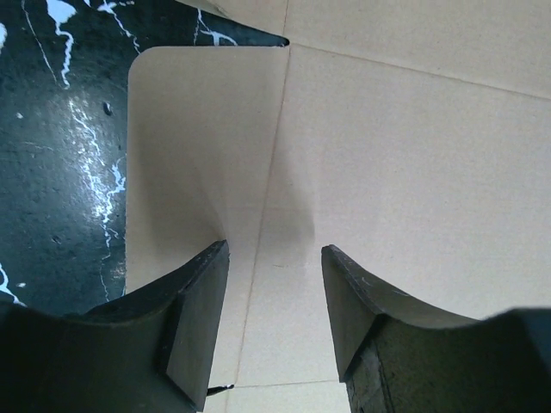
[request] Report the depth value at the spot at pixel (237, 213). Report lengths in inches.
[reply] around 6.1 inches
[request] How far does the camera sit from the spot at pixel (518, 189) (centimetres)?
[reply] around 19.4 centimetres
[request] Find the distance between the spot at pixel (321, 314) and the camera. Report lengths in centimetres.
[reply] around 18.9 centimetres
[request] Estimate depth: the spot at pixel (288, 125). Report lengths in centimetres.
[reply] around 14.5 centimetres
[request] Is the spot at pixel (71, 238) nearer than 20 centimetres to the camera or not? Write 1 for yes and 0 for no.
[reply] 1
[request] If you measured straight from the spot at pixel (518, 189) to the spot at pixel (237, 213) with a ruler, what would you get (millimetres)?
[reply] around 165 millimetres
